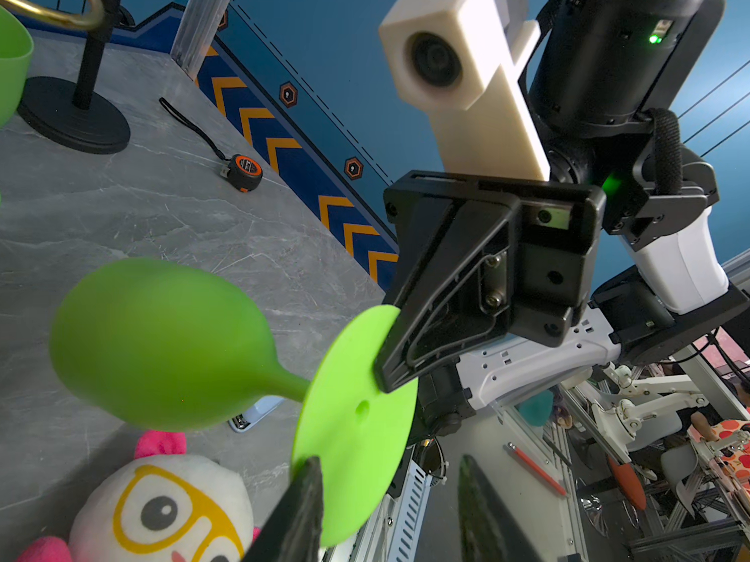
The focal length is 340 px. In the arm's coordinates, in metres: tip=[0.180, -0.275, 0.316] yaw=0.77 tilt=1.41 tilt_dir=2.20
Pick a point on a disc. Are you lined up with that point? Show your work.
Disc: at (353, 421)
Spot straight below the gripper: below the picture
Error right in the picture ≈ -0.001 m
Error up in the picture ≈ 0.023 m
Picture right, in the arm's axes = (cos(yaw), sin(yaw)) = (cos(0.77), sin(0.77)) = (0.718, 0.696)
Picture up, in the arm's axes = (-sin(yaw), cos(yaw)) = (-0.696, 0.718)
Move = error right · picture right + error up · picture up = -0.001 · (0.718, 0.696) + 0.023 · (-0.696, 0.718) = (-0.017, 0.016) m
Target = tip + move = (0.180, -0.275) + (-0.017, 0.016) = (0.163, -0.259) m
Distance to move = √((-0.017)² + 0.016²) = 0.023 m
Lined up (within 0.02 m)? 0.023 ≥ 0.02, so no
